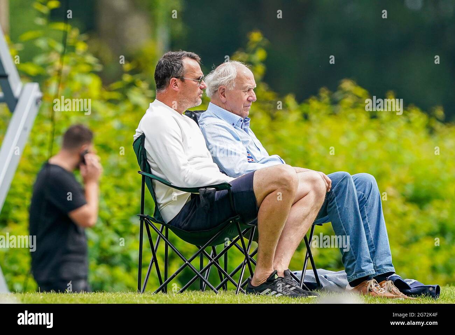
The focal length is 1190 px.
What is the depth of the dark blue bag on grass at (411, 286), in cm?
550.4
